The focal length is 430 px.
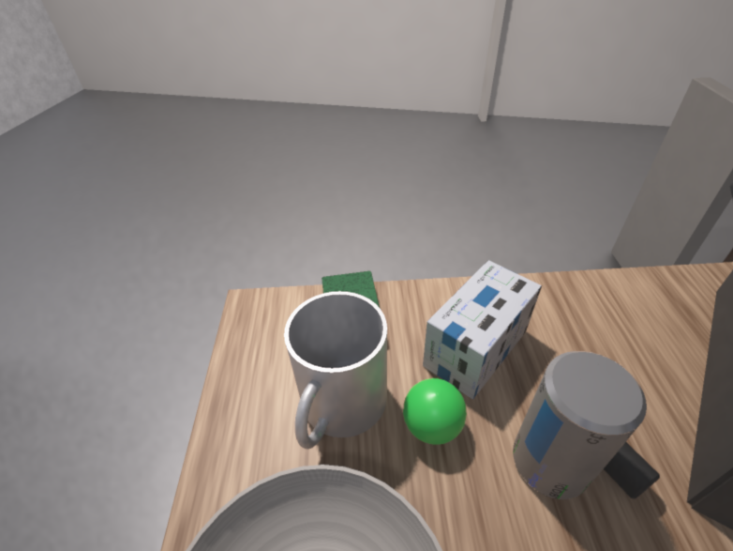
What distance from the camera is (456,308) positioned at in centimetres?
41.8

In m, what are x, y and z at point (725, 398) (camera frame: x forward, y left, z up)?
(0.369, -0.308, -0.105)

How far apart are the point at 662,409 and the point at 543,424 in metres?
0.186

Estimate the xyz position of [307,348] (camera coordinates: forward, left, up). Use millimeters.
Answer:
(417, 56, -71)

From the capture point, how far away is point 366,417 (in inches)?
15.46

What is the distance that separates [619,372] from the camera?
0.306 meters

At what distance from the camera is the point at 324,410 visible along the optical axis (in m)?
0.374

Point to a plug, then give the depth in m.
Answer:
(631, 471), 0.345 m

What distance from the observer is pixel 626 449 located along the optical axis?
35.5 centimetres

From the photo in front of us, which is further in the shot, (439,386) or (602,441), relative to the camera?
(439,386)

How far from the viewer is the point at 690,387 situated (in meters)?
0.431

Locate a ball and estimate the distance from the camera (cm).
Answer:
(434, 411), 36.3 cm

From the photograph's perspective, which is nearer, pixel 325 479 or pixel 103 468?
pixel 325 479

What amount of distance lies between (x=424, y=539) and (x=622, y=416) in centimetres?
16.0

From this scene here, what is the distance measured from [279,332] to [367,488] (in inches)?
8.55

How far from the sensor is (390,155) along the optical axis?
2.605m

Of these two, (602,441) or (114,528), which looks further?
(114,528)

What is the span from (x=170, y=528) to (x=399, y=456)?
0.651 ft

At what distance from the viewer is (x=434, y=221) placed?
211.8 cm

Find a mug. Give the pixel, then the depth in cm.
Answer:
(335,344), 44.0 cm

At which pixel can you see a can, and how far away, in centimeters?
[576, 422], 28.3 centimeters
